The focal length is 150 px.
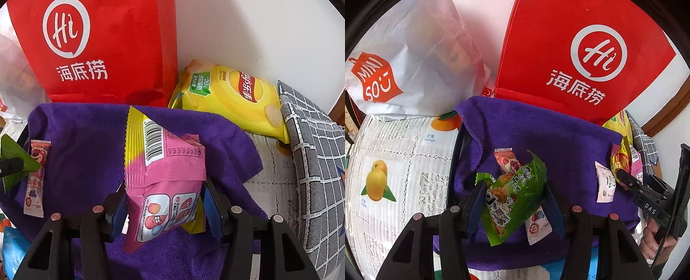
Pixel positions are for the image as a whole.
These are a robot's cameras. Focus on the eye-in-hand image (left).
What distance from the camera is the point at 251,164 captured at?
0.144 m

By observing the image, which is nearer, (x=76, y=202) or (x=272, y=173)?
(x=76, y=202)

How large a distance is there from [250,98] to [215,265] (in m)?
0.204

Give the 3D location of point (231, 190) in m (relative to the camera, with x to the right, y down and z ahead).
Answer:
(0.051, 0.043, 0.116)

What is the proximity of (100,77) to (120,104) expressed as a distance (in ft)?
0.147

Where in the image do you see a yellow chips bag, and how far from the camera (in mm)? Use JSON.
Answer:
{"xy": [235, 99], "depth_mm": 182}

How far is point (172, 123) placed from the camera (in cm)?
17.9

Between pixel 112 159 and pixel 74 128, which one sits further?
pixel 74 128

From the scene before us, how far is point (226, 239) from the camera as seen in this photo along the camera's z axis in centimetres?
6.2

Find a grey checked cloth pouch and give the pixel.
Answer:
(322, 161)

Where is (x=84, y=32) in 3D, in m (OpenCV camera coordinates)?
(-0.088, -0.111, 0.102)

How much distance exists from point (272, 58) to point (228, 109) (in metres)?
0.163

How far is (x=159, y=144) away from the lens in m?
0.099

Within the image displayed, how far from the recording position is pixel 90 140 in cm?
18.9

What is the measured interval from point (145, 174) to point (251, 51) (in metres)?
0.263

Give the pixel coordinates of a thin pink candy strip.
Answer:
(35, 179)

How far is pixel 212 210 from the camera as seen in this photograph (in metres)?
0.081

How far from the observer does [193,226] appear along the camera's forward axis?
0.383 feet

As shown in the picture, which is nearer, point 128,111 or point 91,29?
point 91,29

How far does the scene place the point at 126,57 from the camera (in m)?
0.127
